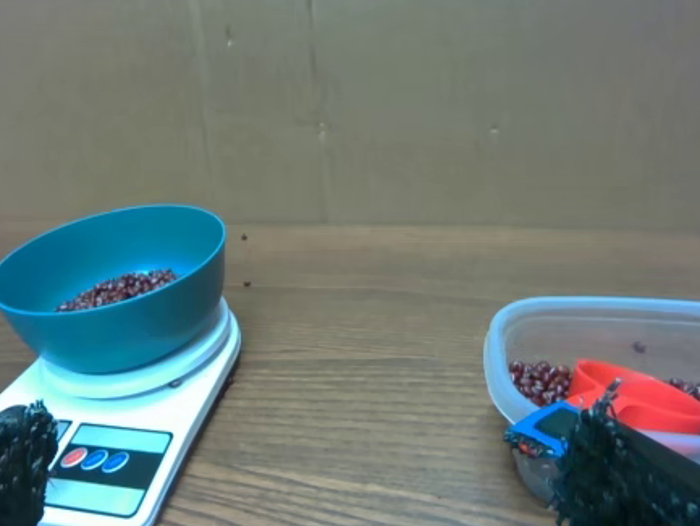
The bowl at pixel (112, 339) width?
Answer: ~13.8 cm.
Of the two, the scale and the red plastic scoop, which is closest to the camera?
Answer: The red plastic scoop.
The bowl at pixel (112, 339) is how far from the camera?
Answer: ~32.5 cm.
